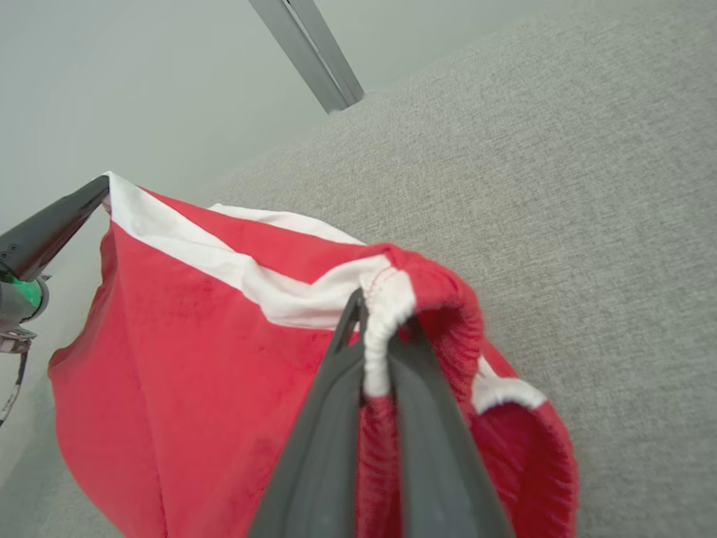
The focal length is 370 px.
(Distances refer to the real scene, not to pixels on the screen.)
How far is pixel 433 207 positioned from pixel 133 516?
7.77 inches

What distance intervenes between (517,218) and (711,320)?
0.249ft

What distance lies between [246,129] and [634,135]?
0.631m

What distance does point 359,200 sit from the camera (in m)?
0.223

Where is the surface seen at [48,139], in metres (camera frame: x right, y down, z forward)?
(-0.594, -0.248, 0.690)

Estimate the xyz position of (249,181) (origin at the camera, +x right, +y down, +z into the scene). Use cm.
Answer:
(-9.8, -7.8, 33.0)

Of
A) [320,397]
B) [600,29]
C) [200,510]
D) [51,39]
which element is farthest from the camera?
[51,39]

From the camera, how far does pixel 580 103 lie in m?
0.181

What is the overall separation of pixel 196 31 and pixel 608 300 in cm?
63.7

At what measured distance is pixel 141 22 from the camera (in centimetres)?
52.8

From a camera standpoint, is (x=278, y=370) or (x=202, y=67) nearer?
(x=278, y=370)

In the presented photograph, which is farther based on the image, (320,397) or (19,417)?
(19,417)

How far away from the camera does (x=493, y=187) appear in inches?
6.98

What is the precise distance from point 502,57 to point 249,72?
46.3cm

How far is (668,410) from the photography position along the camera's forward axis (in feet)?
0.336

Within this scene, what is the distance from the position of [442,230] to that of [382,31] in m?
0.479

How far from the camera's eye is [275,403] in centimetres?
14.5

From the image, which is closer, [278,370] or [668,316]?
[668,316]

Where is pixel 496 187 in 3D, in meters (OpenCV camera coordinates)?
(0.067, -0.040, 0.177)

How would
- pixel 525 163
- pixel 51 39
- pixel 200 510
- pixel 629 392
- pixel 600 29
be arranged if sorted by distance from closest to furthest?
pixel 629 392, pixel 200 510, pixel 525 163, pixel 600 29, pixel 51 39

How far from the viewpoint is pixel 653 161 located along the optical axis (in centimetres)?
14.5

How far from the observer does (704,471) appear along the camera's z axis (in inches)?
3.64

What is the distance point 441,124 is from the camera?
0.229 m
